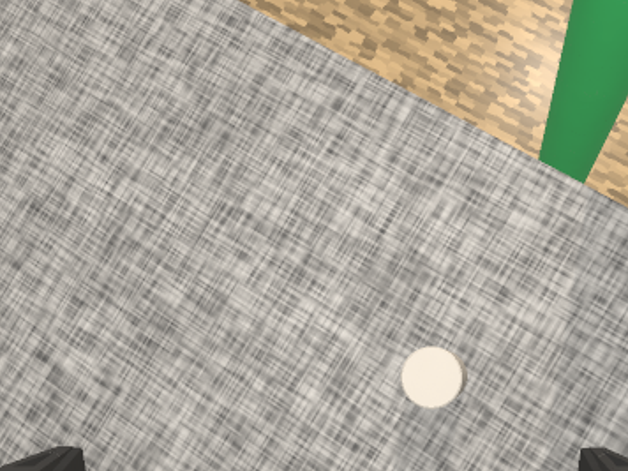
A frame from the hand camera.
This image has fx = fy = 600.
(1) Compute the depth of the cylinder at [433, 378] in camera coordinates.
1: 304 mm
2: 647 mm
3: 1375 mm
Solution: 1
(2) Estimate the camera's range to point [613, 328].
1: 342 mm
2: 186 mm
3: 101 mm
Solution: 1
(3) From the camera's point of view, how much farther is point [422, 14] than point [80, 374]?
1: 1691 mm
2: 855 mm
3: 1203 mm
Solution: 2
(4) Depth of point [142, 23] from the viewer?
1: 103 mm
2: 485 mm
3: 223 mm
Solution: 2
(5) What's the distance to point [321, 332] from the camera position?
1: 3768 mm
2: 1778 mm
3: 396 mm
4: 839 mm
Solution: 3
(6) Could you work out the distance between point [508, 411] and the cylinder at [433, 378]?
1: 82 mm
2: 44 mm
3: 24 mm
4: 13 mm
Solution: 1
